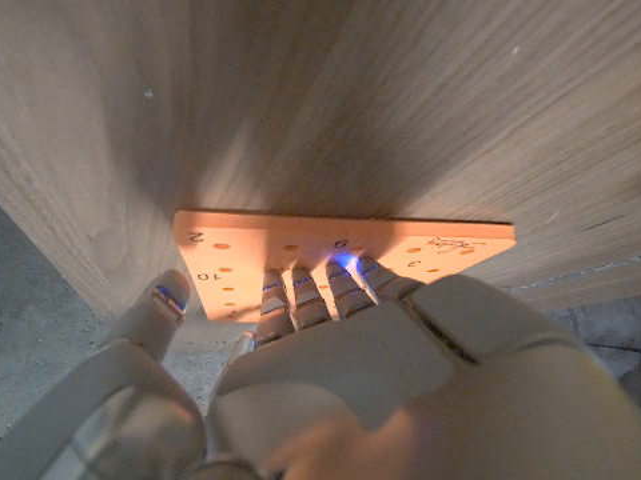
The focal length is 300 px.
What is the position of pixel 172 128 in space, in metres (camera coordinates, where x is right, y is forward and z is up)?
(-0.050, 0.100, 0.035)

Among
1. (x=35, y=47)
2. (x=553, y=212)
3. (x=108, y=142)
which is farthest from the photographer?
(x=553, y=212)

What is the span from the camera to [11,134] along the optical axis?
0.098 m

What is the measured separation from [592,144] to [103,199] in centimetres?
20.5

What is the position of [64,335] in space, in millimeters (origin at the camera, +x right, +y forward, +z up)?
(-698, 780, -240)

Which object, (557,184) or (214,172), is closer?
(214,172)

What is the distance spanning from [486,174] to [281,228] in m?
0.096

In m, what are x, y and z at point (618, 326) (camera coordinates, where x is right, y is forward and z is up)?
(0.455, 0.476, -0.122)

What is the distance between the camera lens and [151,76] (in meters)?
0.083

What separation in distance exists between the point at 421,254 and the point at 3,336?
1043 millimetres

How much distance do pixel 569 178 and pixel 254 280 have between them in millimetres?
184

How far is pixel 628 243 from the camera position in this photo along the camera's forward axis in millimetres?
212

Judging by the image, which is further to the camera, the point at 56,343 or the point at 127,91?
the point at 56,343

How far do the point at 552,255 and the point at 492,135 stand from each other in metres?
0.161

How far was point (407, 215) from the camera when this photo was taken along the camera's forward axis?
161mm

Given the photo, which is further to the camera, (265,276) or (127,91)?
(265,276)

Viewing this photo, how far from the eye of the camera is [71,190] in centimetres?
12.6

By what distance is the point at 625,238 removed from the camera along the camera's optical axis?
20.3 cm

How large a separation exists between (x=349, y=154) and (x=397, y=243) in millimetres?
72

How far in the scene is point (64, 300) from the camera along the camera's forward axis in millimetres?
796

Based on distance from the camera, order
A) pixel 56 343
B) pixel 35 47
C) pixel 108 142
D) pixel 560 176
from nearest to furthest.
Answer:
pixel 35 47, pixel 108 142, pixel 560 176, pixel 56 343

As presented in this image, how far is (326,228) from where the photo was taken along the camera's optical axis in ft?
0.521

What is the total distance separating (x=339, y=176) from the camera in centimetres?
12.9
